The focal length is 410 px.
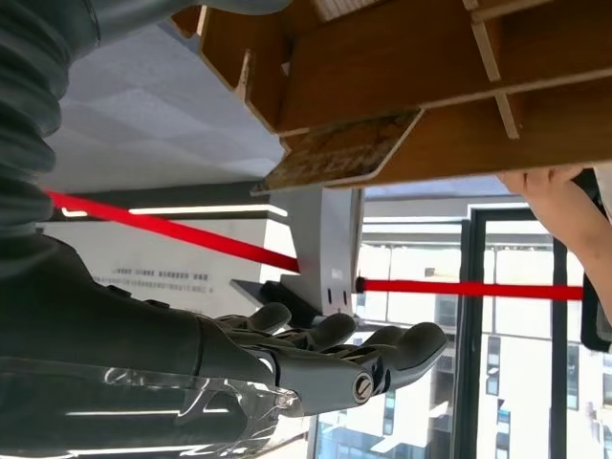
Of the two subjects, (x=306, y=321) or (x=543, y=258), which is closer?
(x=306, y=321)

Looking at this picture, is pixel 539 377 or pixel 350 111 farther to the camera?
pixel 539 377

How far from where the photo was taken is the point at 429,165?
17.2cm

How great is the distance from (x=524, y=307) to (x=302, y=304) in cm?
232.0

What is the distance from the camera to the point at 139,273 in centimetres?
387.3

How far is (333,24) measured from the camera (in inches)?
7.48

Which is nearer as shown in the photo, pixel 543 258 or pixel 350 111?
pixel 350 111

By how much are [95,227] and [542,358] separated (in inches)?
167.84

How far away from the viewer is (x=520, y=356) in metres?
2.837

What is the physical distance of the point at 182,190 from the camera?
12.456ft

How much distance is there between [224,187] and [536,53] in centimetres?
349.4

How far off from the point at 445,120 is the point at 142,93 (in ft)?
7.308

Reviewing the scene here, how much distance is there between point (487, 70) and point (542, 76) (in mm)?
17

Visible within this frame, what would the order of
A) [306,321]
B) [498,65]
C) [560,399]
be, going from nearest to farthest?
[498,65] < [306,321] < [560,399]

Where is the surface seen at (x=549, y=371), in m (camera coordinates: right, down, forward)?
(1.693, 0.988, 2.732)

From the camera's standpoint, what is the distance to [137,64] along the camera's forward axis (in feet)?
6.110

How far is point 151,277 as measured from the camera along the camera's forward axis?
12.347 feet

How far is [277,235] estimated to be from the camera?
3087mm

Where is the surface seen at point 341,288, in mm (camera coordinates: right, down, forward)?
(119, 191, 1334)

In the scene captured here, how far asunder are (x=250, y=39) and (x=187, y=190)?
12.210ft

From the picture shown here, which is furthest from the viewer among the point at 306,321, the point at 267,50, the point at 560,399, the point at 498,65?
the point at 560,399

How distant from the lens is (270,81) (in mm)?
194

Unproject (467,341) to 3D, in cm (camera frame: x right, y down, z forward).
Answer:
(118.2, 82.3, 292.9)
